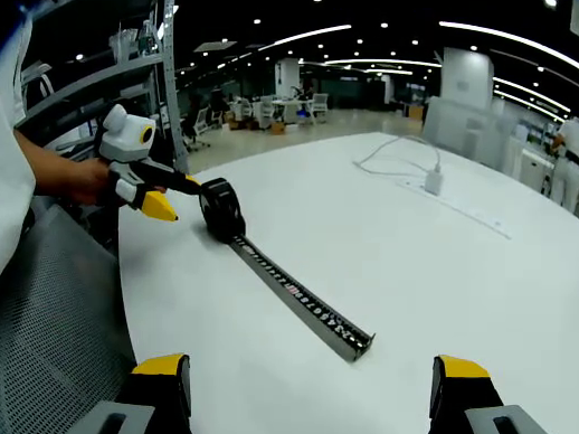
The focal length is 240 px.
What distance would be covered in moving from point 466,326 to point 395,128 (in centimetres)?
462.6

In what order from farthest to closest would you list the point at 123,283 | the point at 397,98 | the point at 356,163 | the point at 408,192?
the point at 397,98 → the point at 356,163 → the point at 408,192 → the point at 123,283

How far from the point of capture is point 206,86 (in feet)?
15.398

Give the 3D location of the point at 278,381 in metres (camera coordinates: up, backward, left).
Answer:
(-0.137, -0.163, 0.012)

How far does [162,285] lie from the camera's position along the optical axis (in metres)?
0.265

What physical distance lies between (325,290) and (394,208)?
23.4cm

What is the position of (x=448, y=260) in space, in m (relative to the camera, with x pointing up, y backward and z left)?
(-0.057, -0.276, -0.225)

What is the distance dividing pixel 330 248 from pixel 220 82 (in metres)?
5.725

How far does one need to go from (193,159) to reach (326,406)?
3.369 meters

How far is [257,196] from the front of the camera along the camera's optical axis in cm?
46.1

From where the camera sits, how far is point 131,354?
0.206 meters

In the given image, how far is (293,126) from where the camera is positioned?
4.114 m

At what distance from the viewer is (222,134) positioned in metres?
4.187

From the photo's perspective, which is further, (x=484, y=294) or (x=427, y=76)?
(x=427, y=76)

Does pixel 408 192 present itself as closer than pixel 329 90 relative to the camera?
Yes

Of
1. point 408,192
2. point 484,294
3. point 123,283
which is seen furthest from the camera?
point 408,192

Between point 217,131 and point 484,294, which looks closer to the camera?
point 484,294

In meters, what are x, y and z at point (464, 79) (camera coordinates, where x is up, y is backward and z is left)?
(2.591, -2.845, -3.000)

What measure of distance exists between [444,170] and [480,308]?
53.8 centimetres

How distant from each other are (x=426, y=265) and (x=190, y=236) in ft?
1.158

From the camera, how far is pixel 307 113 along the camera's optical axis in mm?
4132

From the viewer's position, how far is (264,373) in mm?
171

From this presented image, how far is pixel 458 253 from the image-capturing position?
0.286 m
